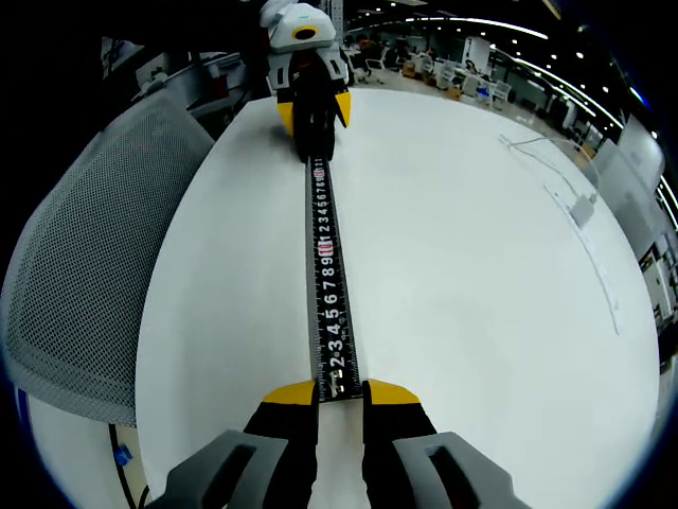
- Estimate how far from the lens point column 377, row 286 is.
- 159 mm or so.
- Give an estimate of the distance between point column 518, row 245 and point column 249, row 167.
- It's about 324 mm.
- How far does the camera sit from point column 308, row 370?
- The depth is 128 mm.
- Report the depth value at point column 518, row 245.
- 185 mm from the camera.
- Who's farther from the camera here, point column 402, row 176 or point column 378, row 329?
- Point column 402, row 176 is further.
